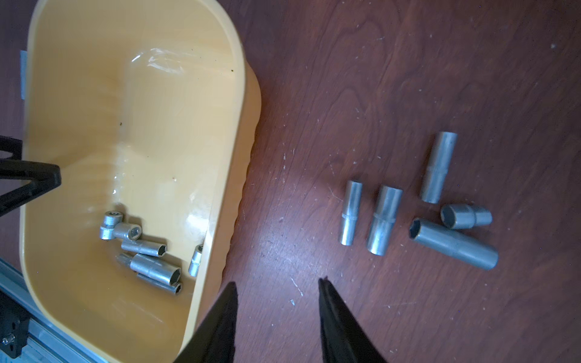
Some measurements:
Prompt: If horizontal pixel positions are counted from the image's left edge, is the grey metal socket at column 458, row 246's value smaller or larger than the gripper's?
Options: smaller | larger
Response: larger

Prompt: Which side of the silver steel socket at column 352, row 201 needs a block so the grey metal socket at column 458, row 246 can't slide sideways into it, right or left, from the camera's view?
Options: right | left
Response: right

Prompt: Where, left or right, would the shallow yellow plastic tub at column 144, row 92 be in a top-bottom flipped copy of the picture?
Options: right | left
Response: left

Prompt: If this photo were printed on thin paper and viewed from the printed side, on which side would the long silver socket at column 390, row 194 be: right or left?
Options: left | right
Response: right

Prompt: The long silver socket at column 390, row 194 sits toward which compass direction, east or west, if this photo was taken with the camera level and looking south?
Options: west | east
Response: west

